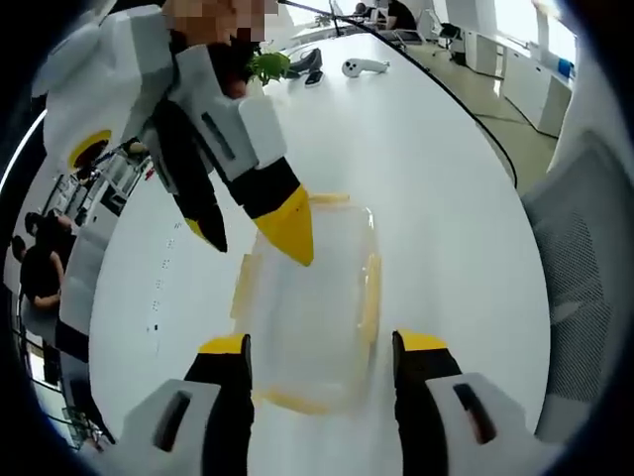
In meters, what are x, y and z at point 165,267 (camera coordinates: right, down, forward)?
(-0.298, 0.056, 0.319)

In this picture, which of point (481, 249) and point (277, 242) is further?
point (481, 249)

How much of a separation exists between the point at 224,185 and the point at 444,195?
0.374 m

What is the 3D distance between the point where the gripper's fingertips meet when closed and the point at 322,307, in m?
0.095

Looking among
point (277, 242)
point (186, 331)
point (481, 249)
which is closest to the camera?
point (277, 242)

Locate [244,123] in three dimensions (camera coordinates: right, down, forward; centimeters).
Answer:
(-2.9, -4.3, 6.7)

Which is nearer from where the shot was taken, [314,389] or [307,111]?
[314,389]

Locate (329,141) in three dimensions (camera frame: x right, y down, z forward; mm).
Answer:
(14, -169, 340)

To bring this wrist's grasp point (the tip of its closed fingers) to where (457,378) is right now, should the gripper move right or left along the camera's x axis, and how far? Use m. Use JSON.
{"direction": "right", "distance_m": 0.052}

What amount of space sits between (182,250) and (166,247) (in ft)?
0.219

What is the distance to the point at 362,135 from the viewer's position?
32.7cm

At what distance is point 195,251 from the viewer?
31.0cm

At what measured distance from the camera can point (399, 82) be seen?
1.319 ft

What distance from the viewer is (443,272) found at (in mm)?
195

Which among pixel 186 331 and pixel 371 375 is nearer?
pixel 371 375

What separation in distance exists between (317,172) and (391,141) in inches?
5.25

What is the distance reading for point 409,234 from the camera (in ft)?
0.741

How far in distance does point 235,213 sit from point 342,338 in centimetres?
24.7

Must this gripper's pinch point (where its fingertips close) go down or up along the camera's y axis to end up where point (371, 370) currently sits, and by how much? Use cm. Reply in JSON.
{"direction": "down", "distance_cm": 7.9}

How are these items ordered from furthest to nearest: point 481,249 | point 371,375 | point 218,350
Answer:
point 481,249 > point 371,375 > point 218,350

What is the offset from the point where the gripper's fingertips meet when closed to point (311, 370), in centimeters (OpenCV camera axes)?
(-0.8, 8.6, 6.2)

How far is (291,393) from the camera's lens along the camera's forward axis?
0.583ft

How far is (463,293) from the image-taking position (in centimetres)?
17.8

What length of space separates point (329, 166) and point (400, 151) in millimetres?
114

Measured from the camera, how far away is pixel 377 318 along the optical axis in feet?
0.640

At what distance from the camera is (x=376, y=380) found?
0.165 meters

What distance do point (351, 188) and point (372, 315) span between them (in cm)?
16.6
